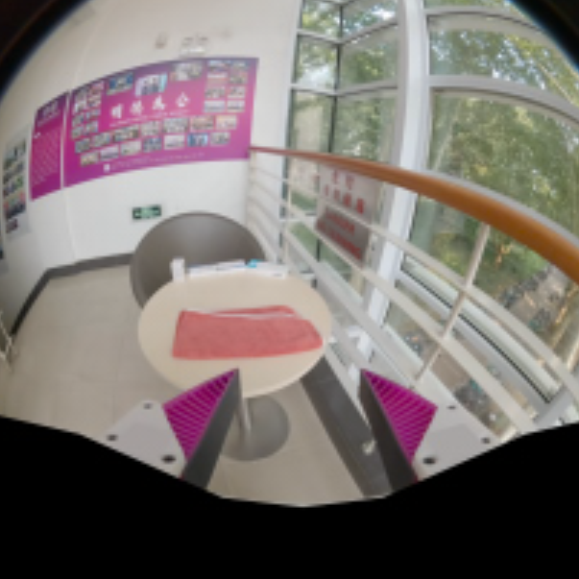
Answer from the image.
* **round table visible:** True
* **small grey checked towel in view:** False
